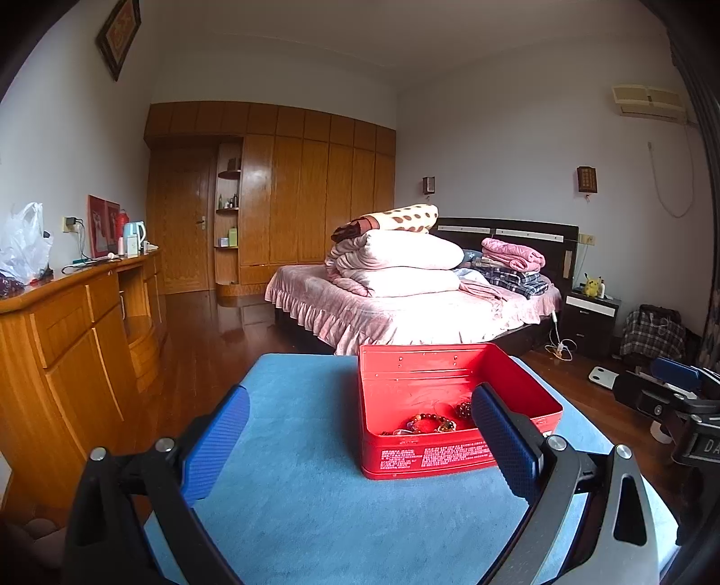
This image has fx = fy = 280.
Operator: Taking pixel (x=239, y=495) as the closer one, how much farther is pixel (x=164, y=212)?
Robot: 2.698 metres.
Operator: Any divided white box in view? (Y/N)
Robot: N.
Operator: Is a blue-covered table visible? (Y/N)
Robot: Y.
